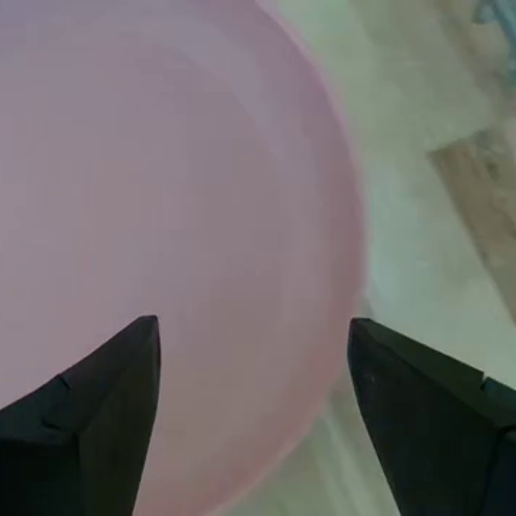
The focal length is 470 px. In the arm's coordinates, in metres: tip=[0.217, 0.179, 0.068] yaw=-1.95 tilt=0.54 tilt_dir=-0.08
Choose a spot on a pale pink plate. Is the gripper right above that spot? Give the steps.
Pale pink plate: pixel (60, 164)
Spot straight below the gripper: (274, 337)
Gap right in the picture ≈ -0.079 m
Gap up in the picture ≈ 0.065 m
Picture right, in the arm's axes = (cos(yaw), sin(yaw)) = (cos(-1.95), sin(-1.95)) = (-0.370, -0.929)
Picture up, in the arm's axes = (-sin(yaw), cos(yaw)) = (0.929, -0.370)
Move = gap right × picture right + gap up × picture up = -0.079 × (-0.370, -0.929) + 0.065 × (0.929, -0.370) = (0.090, 0.049) m
Target = tip + move = (0.217, 0.179) + (0.090, 0.049) = (0.307, 0.228) m
Length of the move = √(0.090² + 0.049²) = 0.102 m
Lined up (within 0.02 m)? 0.102 ≥ 0.02, so no
